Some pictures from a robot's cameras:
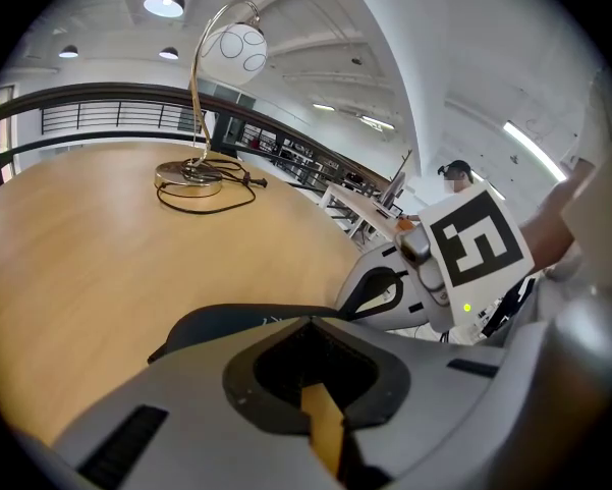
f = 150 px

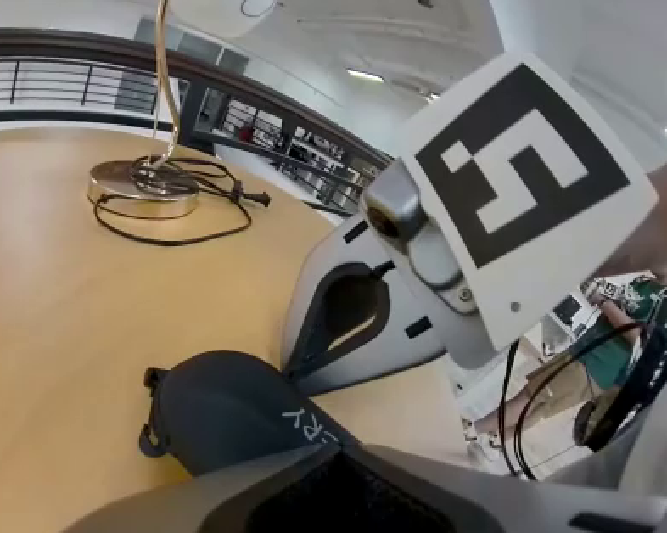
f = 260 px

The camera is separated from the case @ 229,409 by 10 centimetres.
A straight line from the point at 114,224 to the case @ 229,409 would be 26 centimetres long.
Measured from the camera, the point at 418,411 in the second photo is 23 centimetres away.
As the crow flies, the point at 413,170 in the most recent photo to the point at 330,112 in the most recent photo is 716 centimetres.
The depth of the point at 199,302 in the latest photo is 21 centimetres.
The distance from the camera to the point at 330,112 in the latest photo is 616 centimetres.
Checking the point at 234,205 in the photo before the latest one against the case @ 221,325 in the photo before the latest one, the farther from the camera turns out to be the point at 234,205 in the photo before the latest one.
